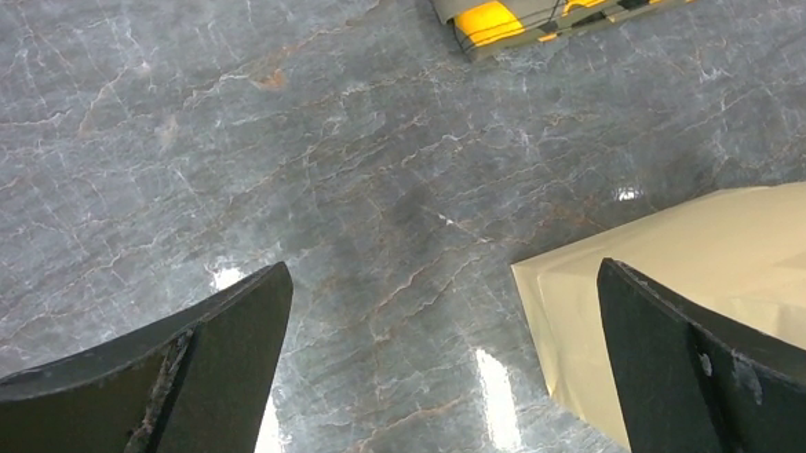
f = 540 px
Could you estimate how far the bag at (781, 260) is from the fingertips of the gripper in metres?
0.157 metres
